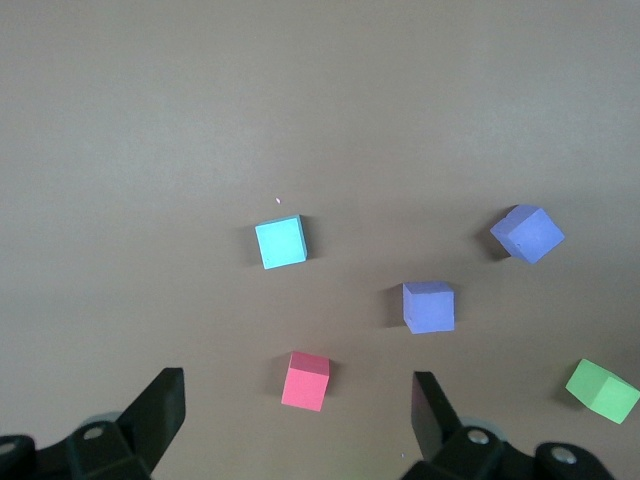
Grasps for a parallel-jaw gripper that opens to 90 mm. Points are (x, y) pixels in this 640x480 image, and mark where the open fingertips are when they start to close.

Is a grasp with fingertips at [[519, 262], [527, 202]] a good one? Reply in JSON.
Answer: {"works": true}

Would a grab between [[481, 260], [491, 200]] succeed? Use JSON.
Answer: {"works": false, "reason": "misses"}

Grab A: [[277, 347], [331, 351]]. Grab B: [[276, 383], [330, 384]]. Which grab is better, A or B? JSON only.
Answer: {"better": "B", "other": "misses"}

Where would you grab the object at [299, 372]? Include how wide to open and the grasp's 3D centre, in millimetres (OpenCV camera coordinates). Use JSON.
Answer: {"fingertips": [[279, 374], [330, 384]], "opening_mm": 81, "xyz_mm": [-28, 211, 605]}

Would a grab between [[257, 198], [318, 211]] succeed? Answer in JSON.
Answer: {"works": false, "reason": "slips"}

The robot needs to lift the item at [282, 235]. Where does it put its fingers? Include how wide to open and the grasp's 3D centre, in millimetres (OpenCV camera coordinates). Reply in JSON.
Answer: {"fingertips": [[255, 245], [310, 233]], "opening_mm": 82, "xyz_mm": [-58, -6, 565]}

